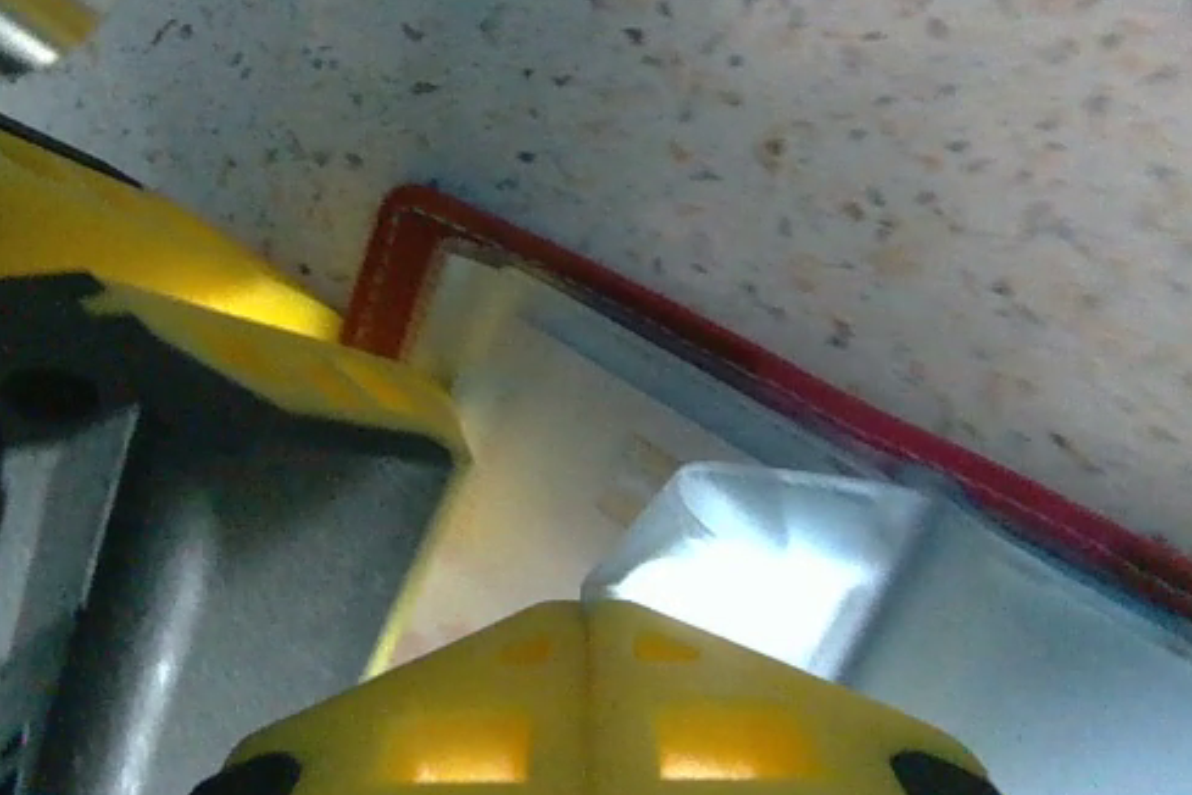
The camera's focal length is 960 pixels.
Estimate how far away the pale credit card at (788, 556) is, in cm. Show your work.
True span ≈ 3.2 cm
Endpoints: (645, 511), (891, 590)
Span in the image = √((891 − 645)² + (590 − 511)²) = 258 px
Depth = focal length × true span ÷ span in the image = 960 × 3.2 ÷ 258 = 11.9 cm
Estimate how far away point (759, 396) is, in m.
0.125
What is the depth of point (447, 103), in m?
0.132
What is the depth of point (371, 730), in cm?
6.7
